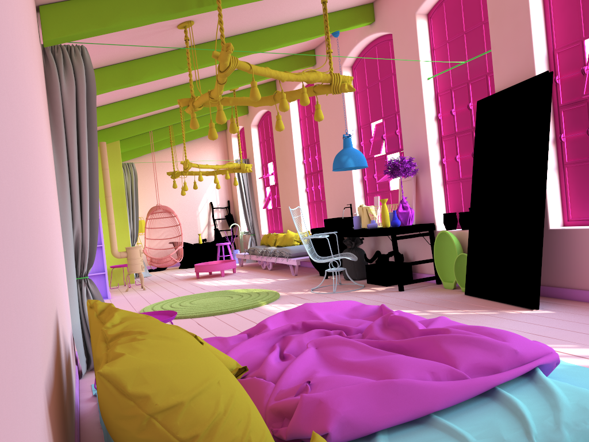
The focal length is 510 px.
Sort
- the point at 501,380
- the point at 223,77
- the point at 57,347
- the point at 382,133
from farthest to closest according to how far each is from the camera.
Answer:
the point at 382,133
the point at 223,77
the point at 501,380
the point at 57,347

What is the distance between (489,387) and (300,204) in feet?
28.6

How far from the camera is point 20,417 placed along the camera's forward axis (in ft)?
2.66

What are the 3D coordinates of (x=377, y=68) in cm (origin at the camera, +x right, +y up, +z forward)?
(130, 250, 804)

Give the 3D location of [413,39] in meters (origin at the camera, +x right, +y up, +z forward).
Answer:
(1.59, 2.50, 6.81)

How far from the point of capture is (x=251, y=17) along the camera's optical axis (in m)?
6.22

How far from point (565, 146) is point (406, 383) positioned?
4.11 metres

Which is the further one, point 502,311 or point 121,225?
point 121,225

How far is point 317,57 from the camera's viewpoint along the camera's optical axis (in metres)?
9.38

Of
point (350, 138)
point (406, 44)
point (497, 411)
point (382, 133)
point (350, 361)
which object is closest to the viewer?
point (497, 411)

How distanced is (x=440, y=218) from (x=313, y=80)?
285cm

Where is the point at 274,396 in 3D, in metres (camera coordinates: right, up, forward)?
(-0.08, -0.72, 2.15)

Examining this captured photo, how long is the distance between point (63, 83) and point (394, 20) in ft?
15.4

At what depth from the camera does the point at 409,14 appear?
269 inches

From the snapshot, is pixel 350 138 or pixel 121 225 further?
pixel 121 225

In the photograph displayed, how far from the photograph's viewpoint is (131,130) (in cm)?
1007

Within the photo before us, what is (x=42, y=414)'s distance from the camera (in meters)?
1.15

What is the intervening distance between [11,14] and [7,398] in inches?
50.0

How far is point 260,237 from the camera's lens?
13.3 m

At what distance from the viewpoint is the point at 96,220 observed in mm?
4422

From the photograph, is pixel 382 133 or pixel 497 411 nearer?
pixel 497 411

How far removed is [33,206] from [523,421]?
1.91m

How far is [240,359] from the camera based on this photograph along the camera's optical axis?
2.65m
